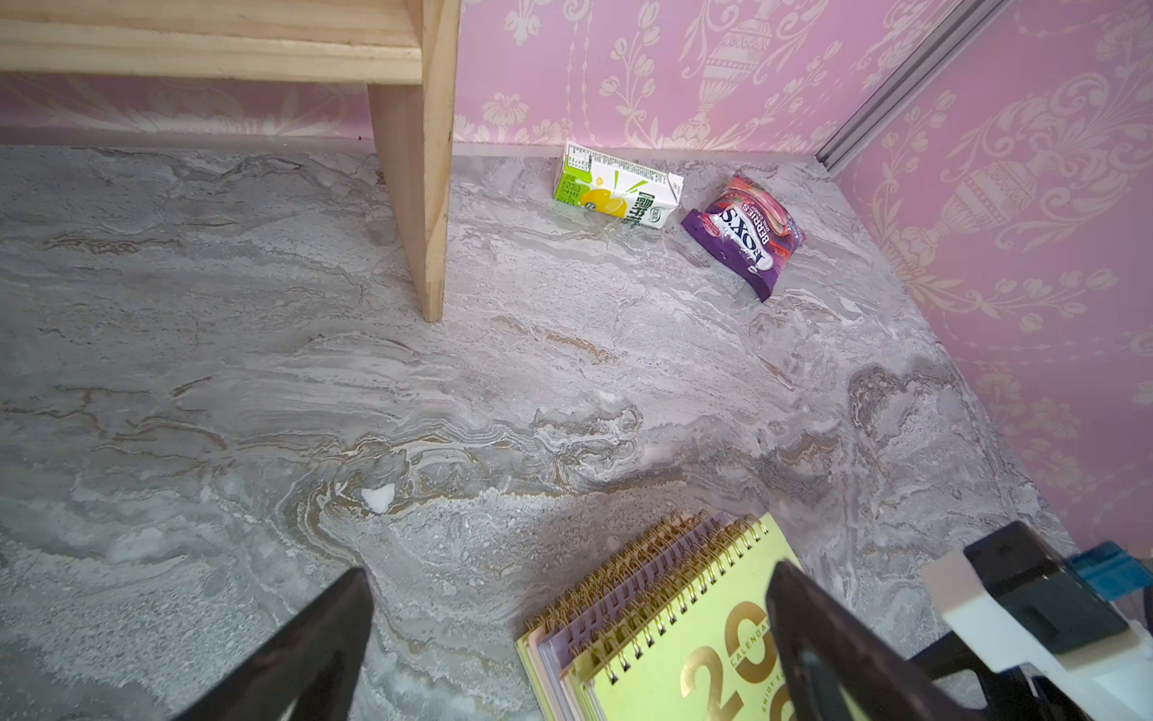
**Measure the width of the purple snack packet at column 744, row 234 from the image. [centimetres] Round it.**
11 centimetres

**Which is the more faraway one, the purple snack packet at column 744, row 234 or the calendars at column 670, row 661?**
The purple snack packet lies farther out.

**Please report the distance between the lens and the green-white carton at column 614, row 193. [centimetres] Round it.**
43 centimetres from the camera.

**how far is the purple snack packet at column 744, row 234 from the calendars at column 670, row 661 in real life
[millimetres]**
Estimated: 417 millimetres.

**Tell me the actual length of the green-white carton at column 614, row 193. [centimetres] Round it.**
Probably 13 centimetres.

